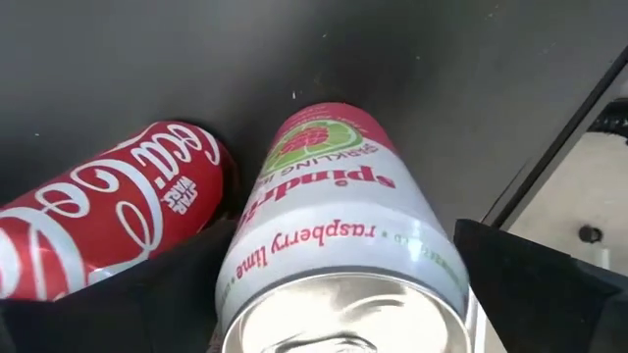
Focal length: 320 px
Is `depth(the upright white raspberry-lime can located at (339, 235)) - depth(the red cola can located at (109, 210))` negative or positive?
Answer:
Negative
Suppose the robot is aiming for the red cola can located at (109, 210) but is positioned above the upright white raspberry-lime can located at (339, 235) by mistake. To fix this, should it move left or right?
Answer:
Left
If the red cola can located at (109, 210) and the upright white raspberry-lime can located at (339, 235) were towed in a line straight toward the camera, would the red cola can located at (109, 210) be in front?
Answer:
No
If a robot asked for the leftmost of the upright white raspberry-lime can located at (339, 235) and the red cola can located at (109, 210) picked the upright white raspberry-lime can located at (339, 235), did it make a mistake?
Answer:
Yes
